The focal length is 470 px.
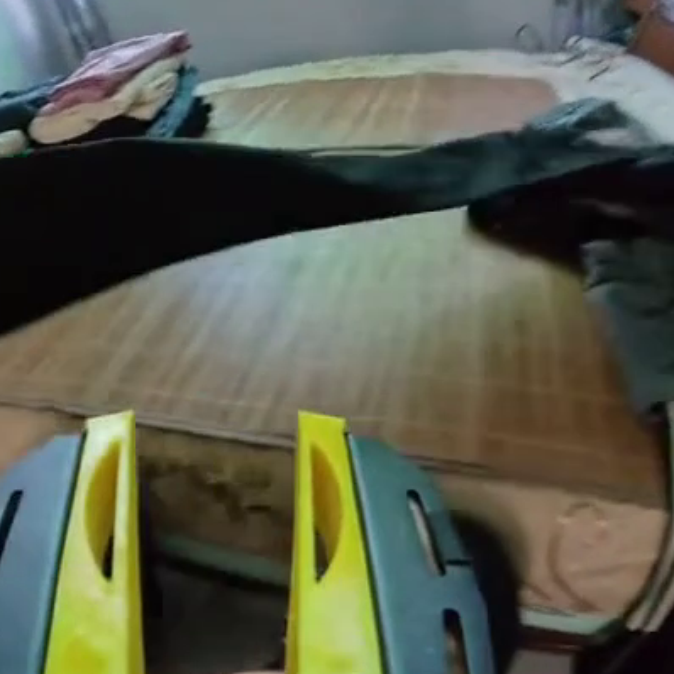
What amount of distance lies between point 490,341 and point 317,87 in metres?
1.248

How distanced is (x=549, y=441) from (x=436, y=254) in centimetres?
35.1

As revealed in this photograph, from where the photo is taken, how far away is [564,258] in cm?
69.7

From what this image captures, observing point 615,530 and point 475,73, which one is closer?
point 615,530

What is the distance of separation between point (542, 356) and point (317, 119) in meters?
0.953

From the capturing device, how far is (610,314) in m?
0.575

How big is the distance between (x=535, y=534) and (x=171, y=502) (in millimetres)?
410

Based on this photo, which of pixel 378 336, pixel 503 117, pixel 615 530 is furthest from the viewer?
pixel 503 117

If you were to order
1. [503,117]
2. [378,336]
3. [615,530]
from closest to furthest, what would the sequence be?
[615,530] → [378,336] → [503,117]

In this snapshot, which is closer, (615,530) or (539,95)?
(615,530)

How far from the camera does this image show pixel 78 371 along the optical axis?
60.4 centimetres

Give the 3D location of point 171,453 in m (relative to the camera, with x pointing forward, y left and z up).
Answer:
(0.508, 0.187, -0.129)

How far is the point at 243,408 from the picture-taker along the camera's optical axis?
0.526m

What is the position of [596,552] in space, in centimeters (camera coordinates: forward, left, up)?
(41.4, -26.9, -19.3)

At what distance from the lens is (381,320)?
618 millimetres

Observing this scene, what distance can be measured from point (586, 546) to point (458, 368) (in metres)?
0.234

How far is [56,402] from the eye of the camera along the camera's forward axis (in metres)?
0.564

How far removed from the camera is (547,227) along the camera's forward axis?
72.5cm

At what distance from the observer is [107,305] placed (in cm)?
71.7

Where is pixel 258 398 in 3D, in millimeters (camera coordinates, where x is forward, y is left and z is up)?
(536, 89, -69)

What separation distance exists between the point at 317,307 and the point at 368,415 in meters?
0.200

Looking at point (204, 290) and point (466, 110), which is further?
point (466, 110)

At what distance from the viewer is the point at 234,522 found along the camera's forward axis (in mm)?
508
